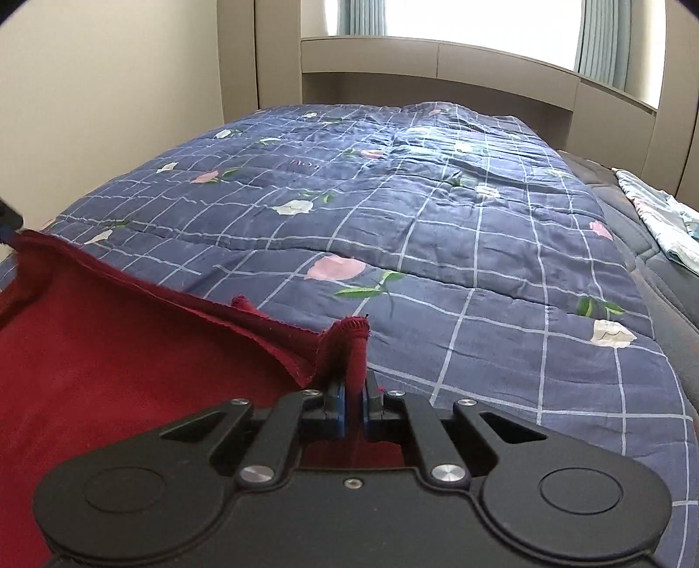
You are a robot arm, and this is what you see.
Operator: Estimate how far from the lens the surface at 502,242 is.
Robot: It's about 314 millimetres away.
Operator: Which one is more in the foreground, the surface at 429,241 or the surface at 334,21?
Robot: The surface at 429,241 is in front.
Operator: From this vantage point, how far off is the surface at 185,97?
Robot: Looks like 1358 millimetres.
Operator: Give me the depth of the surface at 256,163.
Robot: 529 millimetres.
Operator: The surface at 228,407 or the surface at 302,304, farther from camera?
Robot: That would be the surface at 302,304.
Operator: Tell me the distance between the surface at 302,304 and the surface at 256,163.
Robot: The distance is about 405 millimetres.
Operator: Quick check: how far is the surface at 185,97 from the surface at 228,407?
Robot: Looks like 1930 millimetres.
